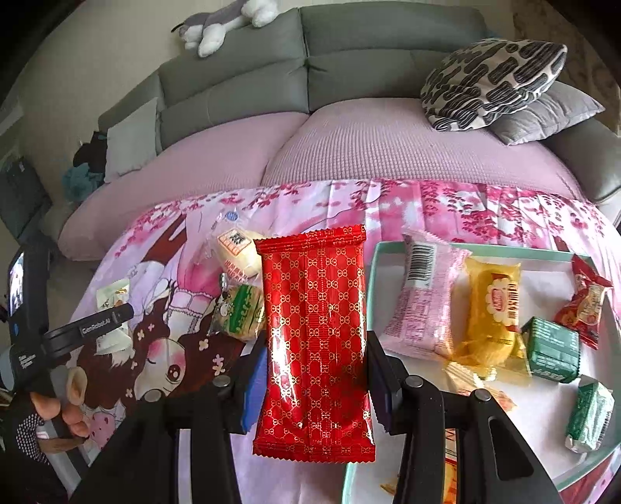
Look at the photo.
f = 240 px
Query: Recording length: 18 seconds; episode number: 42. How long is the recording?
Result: 18 seconds
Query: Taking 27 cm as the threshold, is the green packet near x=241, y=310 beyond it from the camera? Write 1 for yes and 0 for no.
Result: 0
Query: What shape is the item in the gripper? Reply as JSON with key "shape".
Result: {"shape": "rectangular"}
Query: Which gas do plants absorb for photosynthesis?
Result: Carbon dioxide
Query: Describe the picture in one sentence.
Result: A black gripper holds a shiny wrapped packet above a table with a patterned cloth and a tray of wrapped snacks, with a sofa behind.
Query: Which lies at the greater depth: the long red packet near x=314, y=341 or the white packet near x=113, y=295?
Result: The white packet is further away.
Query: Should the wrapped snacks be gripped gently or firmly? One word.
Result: Gently
